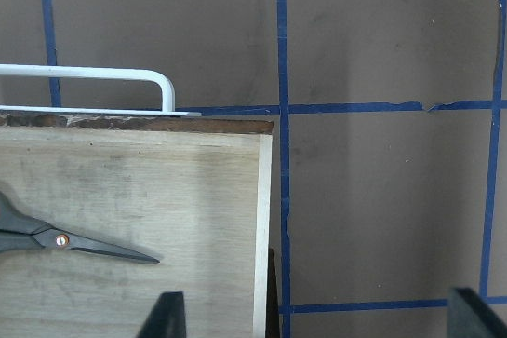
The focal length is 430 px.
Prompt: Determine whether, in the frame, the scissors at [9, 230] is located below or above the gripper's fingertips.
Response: Above

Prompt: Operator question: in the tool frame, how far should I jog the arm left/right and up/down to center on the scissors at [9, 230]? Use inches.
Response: Left 9.3 in, down 1.4 in

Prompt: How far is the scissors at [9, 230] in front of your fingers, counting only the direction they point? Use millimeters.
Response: 187 mm

